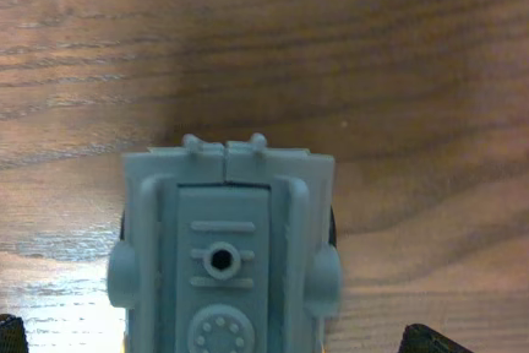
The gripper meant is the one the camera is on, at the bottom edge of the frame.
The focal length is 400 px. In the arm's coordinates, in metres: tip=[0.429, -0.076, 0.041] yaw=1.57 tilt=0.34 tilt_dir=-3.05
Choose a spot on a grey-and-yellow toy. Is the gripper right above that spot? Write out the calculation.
Grey-and-yellow toy: pixel (225, 269)
Going straight down, the gripper lands at: (208, 351)
Error right in the image ≈ 0.004 m
Error up in the image ≈ 0.024 m
Image right, in the arm's axes = (cos(yaw), sin(yaw)) = (cos(1.57), sin(1.57)) = (0.001, 1.000)
Image up, in the arm's axes = (-sin(yaw), cos(yaw)) = (-1.000, 0.001)
Move = error right × image right + error up × image up = 0.004 × (0.001, 1.000) + 0.024 × (-1.000, 0.001) = (-0.024, 0.004) m
New position = tip + move = (0.429, -0.076) + (-0.024, 0.004) = (0.405, -0.072) m
Distance to move = √((-0.024)² + 0.004²) = 0.024 m
Lined up (within 0.02 m)? 0.024 ≥ 0.02, so no
